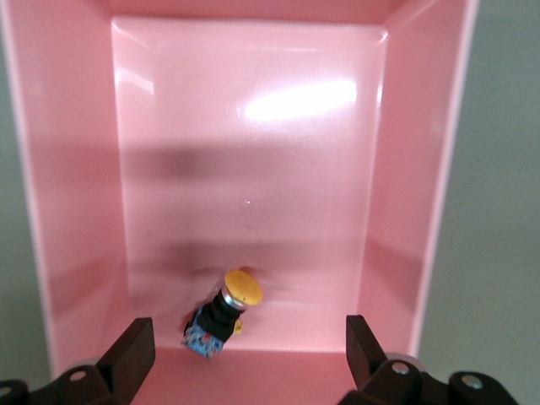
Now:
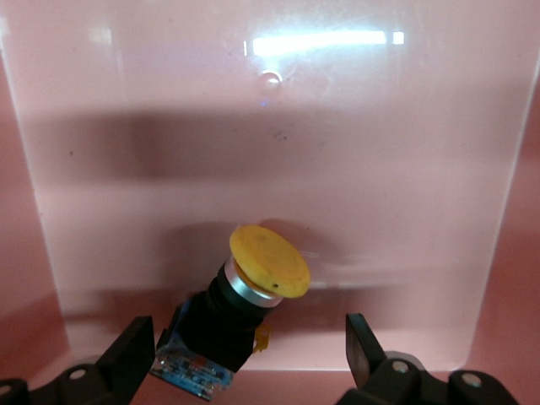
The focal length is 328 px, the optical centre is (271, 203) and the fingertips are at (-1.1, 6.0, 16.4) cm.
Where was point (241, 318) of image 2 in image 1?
[228, 315]
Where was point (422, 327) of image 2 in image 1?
[327, 327]
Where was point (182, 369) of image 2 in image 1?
[198, 341]
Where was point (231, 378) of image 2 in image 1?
[222, 346]
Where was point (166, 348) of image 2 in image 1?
[190, 329]
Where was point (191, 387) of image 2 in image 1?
[201, 352]
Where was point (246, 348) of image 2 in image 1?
[230, 330]
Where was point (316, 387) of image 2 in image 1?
[266, 359]
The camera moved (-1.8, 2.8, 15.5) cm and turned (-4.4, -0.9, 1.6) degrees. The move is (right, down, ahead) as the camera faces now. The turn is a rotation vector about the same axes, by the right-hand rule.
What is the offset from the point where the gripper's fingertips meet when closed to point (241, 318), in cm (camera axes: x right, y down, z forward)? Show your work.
In image 1: (228, 315)
Lens distortion: small
Without the rotation = (228, 315) rotated by (4.4, 0.9, -1.6) degrees = (237, 288)
Parallax in y = 288 - 318 = -30 px
Pixels from centre = 288 - 203 = 85 px
Depth = (focal length * move down - pixels from centre * move ahead) / parallax = (328 * 2.8 - 85 * 15.5) / (-30) = (918.4 - 1317.5) / (-30) = -399.1 / (-30) = 13.3 cm
Right of the camera = (x - centre x) * depth / focal length = (241 - 271) * 13.3 / 328 = -1.2 cm
Down from the camera = (y - centre y) * depth / focal length = (318 - 203) * 13.3 / 328 = 4.7 cm
Offset = (right, down, depth) - fingertips = (-1.2, 4.7, 13.3) - (-1.1, 6.0, 16.4) = (-0.1, -1.3, -3.1) cm
Is that point where the fingertips would close? maybe
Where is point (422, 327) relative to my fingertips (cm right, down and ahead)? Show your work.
In image 1: (327, 327)
Lens distortion: small
Without the rotation = (327, 327) rotated by (4.4, 0.9, -1.6) degrees = (334, 298)
Parallax in x = 334 - 422 = -88 px
Pixels from centre = 334 - 271 = 63 px
Depth = (focal length * move right - pixels from centre * move ahead) / parallax = (328 * (-1.8) - 63 * 15.5) / (-88) = (-590.4 - 976.5) / (-88) = -1566.9 / (-88) = 17.8 cm
Right of the camera = (x - centre x) * depth / focal length = (422 - 271) * 17.8 / 328 = 8.2 cm
Down from the camera = (y - centre y) * depth / focal length = (327 - 203) * 17.8 / 328 = 6.7 cm
Offset = (right, down, depth) - fingertips = (8.2, 6.7, 17.8) - (-1.1, 6.0, 16.4) = (9.3, 0.7, 1.4) cm
Is that point where the fingertips would close? no
